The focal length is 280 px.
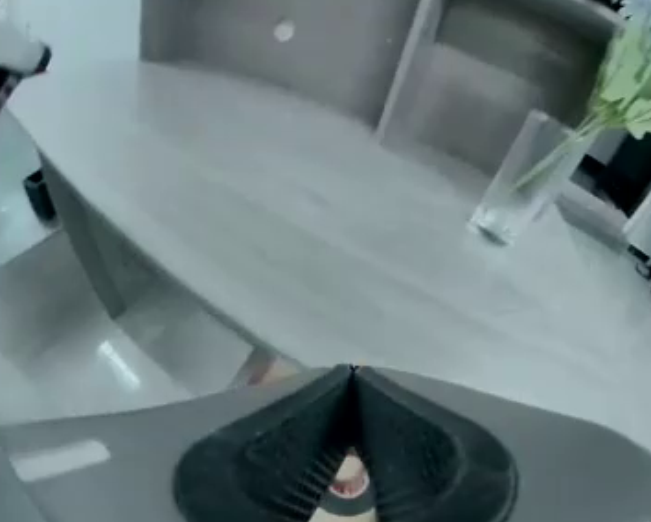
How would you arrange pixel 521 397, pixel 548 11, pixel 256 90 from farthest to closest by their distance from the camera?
pixel 256 90
pixel 548 11
pixel 521 397

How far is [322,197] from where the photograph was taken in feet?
0.828

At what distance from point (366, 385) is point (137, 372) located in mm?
940

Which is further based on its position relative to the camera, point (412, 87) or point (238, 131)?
point (412, 87)

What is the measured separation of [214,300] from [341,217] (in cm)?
12.6

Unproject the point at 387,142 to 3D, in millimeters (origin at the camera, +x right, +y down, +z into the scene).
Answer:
(92, -181, 392)

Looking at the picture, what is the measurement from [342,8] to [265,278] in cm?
51.0

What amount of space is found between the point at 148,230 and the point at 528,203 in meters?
0.326

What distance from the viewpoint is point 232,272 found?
17.5cm

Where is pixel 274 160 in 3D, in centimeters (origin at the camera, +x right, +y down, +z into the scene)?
(-5.5, -10.5, 28.2)

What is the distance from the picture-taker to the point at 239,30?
493mm

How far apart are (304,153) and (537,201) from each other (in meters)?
0.256

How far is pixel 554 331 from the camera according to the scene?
0.187 metres

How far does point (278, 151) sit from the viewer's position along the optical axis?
29.8 centimetres

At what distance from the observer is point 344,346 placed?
0.155m

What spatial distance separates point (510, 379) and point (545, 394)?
30 millimetres

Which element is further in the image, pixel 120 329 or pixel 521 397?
pixel 120 329

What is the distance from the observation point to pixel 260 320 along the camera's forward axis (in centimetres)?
15.7

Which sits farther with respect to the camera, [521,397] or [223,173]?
[223,173]

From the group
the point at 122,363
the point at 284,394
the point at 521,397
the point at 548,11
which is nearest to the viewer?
the point at 284,394

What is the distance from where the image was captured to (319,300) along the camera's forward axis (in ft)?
0.569

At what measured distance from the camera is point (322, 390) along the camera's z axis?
0.099 metres

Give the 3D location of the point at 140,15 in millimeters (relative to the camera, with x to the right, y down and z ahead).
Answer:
(-434, -530, 427)
